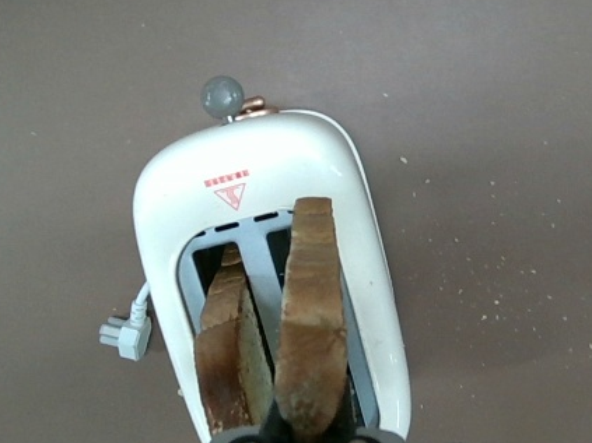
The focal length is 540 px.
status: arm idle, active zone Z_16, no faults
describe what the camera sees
A white two-slot toaster with a slice of bread at each slot, its plug lying to the left and crumbs scattered on the right.
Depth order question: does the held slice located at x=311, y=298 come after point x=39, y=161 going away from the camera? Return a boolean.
False
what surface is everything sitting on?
a plain brown-grey surface
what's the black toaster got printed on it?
The toaster is white, not black, and it has a red triangle mark with a red line of text above it.
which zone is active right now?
The active zone is Z_16.
